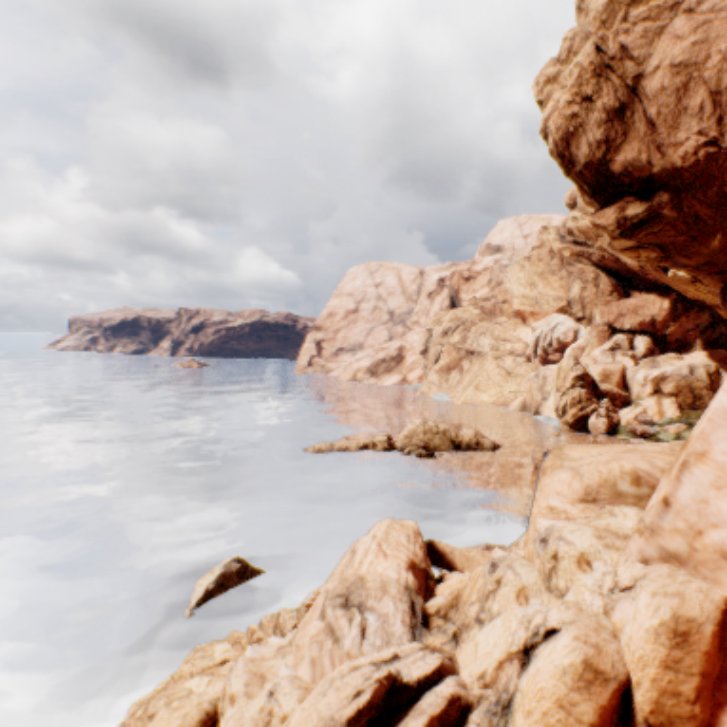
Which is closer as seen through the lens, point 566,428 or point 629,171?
point 629,171

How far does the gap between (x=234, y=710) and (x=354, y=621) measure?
2981mm

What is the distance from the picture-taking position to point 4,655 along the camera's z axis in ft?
68.7

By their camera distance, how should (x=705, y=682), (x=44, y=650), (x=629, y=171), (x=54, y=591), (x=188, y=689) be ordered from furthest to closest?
(x=629, y=171) > (x=54, y=591) > (x=44, y=650) > (x=188, y=689) > (x=705, y=682)

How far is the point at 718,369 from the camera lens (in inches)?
2495

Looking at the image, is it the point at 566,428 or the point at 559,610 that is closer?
the point at 559,610

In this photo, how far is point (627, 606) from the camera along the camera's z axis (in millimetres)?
8961

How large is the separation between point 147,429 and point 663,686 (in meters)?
60.7

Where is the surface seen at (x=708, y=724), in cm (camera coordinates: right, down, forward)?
(485, 506, 783)

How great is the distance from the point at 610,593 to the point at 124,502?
33.8 metres

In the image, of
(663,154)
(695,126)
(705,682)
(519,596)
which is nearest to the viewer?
(705,682)

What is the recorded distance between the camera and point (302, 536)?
31.5m

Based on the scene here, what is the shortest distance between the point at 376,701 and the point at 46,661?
1560 cm

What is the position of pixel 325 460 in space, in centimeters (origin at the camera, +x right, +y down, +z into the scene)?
(-262, 770, 4946)

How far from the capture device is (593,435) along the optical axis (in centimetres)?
6208

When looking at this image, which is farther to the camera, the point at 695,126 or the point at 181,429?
the point at 181,429

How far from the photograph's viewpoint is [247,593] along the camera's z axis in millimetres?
24949

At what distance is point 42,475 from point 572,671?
4355 cm

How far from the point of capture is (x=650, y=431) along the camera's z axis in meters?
59.6

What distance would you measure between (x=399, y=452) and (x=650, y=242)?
87.3 ft

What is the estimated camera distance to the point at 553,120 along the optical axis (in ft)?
131

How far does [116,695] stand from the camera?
18392 mm

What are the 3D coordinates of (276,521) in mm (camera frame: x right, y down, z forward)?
(-4424, 8538, 34105)
